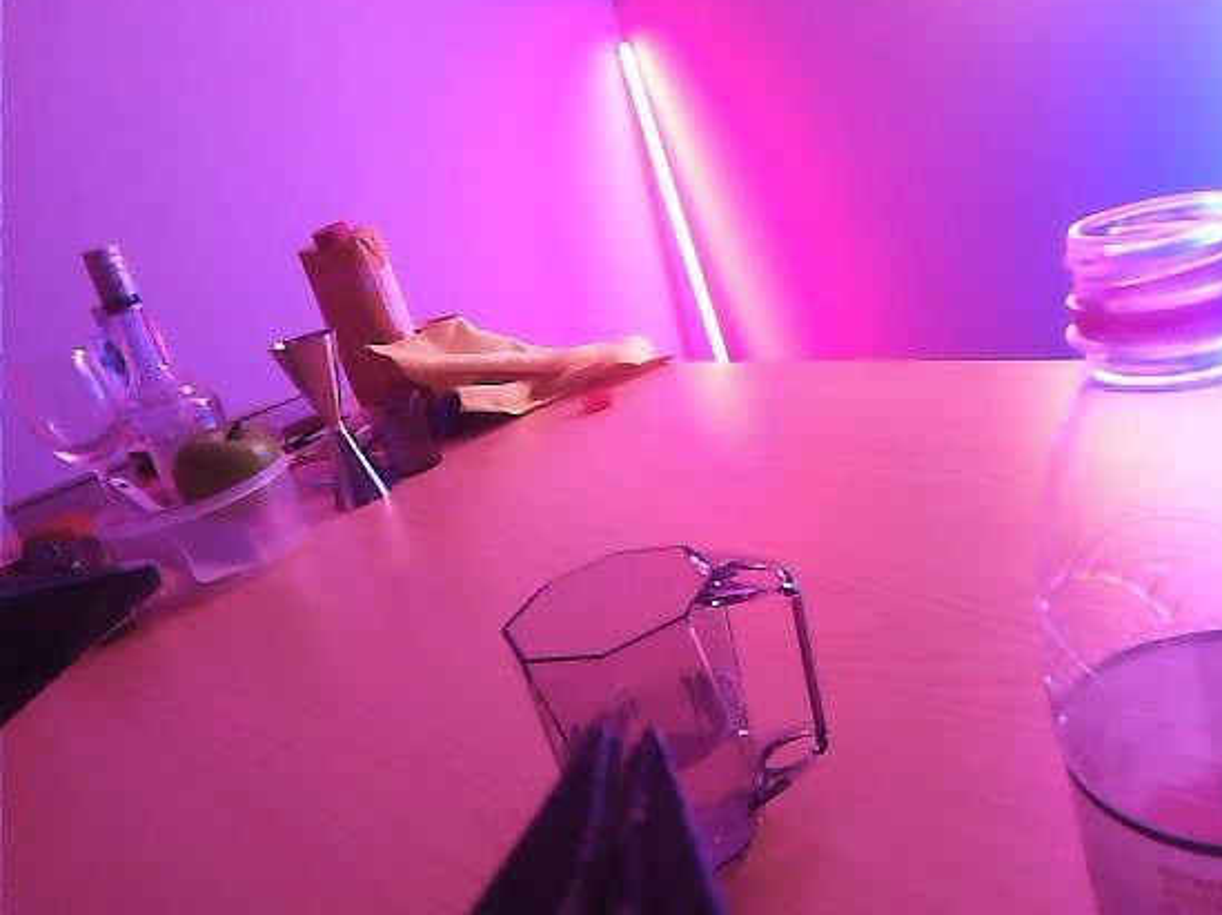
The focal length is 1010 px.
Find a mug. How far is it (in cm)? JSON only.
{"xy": [626, 646], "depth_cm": 33.6}
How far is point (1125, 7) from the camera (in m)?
1.809
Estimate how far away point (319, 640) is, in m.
0.676
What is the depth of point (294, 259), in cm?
191.5
